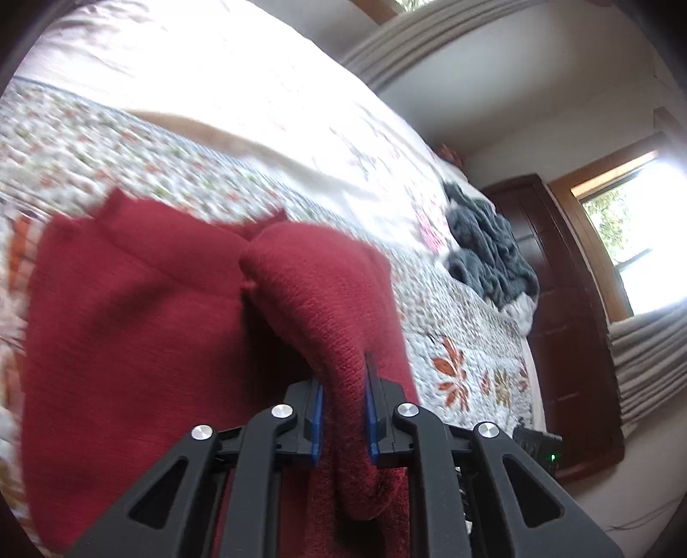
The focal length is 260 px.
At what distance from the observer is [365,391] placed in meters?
0.09

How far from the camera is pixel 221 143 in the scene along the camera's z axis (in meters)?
0.27

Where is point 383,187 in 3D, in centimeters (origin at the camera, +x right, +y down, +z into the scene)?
(9.0, -23.5, 55.8)

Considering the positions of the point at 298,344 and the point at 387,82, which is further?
the point at 387,82

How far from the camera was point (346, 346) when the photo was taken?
100mm

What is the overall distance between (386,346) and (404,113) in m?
1.76

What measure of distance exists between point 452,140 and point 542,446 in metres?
2.03

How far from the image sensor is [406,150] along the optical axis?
82.3cm

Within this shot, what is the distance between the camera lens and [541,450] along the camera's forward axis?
0.17m

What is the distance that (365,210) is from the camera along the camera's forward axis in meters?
0.47

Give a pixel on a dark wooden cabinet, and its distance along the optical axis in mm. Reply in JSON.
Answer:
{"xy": [554, 300], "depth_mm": 1020}

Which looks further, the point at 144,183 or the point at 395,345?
the point at 144,183

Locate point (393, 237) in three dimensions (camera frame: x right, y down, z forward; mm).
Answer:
(97, -106, 497)

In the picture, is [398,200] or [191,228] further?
[398,200]

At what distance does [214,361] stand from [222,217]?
0.15 metres

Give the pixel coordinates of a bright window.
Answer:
[636, 240]

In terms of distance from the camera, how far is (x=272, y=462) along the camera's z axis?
0.182 feet

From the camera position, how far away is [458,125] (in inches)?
58.33

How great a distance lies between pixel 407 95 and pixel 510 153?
91.1cm
